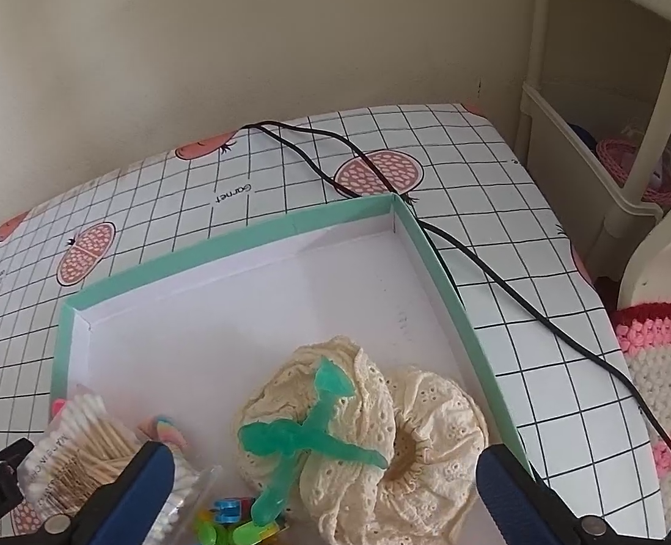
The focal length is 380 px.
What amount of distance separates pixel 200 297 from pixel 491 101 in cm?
39.4

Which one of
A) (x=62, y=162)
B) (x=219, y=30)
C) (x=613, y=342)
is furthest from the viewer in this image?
(x=62, y=162)

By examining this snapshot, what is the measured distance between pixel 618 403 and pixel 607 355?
29 mm

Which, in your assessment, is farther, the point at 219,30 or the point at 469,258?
the point at 219,30

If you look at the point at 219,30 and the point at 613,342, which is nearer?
the point at 613,342

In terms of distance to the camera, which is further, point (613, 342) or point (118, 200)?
point (118, 200)

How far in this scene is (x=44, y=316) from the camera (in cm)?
24.4

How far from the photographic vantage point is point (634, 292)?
0.179 m

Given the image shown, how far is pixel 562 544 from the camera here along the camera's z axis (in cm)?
5.1

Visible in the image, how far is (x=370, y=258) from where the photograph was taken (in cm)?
22.9

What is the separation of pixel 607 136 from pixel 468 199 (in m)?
0.303

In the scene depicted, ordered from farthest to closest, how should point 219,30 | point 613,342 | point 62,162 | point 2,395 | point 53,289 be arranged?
1. point 62,162
2. point 219,30
3. point 53,289
4. point 2,395
5. point 613,342

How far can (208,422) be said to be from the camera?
0.580ft

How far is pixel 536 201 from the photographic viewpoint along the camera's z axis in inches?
9.93

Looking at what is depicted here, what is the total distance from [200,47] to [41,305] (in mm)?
297

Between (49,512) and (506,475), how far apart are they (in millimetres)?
169

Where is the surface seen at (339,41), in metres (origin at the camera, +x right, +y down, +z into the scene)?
(0.006, -0.246, 0.344)

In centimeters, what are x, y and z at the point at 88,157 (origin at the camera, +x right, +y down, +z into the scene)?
(-31.2, -16.4, 39.5)

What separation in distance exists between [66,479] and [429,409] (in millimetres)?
154

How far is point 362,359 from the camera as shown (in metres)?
0.146

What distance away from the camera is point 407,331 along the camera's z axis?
0.197 m

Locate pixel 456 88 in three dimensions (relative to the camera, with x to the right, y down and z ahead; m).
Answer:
(0.140, -0.220, 0.388)

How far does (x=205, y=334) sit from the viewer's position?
210 mm
